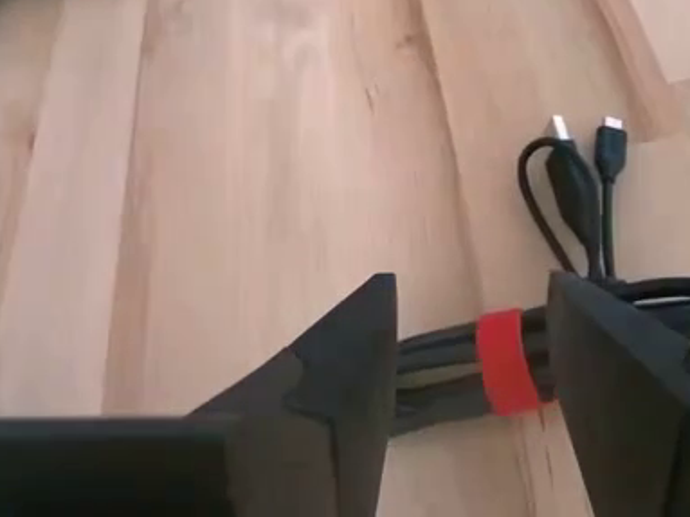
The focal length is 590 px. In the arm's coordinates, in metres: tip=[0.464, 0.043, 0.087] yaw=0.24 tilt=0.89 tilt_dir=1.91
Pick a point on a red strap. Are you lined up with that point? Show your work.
Red strap: pixel (501, 359)
Spot straight below the gripper: (485, 376)
Error right in the image ~ 0.005 m
Error up in the image ~ 0.004 m
Image right, in the arm's axes = (cos(yaw), sin(yaw)) = (cos(0.24), sin(0.24)) = (0.971, 0.238)
Image up, in the arm's axes = (-sin(yaw), cos(yaw)) = (-0.238, 0.971)
Move = error right * image right + error up * image up = 0.005 * (0.971, 0.238) + 0.004 * (-0.238, 0.971) = (0.004, 0.005) m
New position = tip + move = (0.464, 0.043) + (0.004, 0.005) = (0.468, 0.048) m
Distance to move = sqrt(0.004**2 + 0.005**2) = 0.006 m
Lined up (within 0.02 m)? 0.006 < 0.02, so yes
